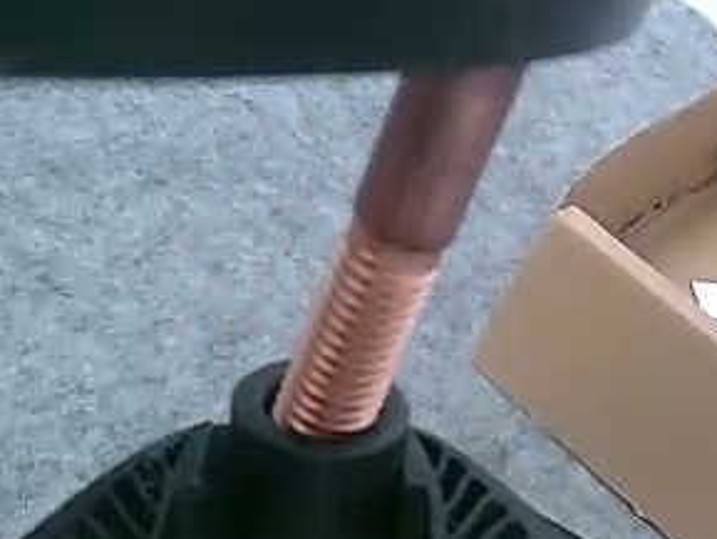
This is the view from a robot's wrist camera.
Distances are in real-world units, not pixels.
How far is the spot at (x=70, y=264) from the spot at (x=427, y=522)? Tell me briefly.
Approximately 22.8 cm.
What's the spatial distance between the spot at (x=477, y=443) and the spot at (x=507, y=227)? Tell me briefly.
The distance is about 9.6 cm.
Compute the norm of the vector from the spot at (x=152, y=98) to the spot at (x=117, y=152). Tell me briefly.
Around 3.1 cm.
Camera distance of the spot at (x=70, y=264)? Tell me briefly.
I'd say 32.2 cm.
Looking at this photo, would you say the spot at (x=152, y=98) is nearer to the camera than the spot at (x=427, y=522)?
no
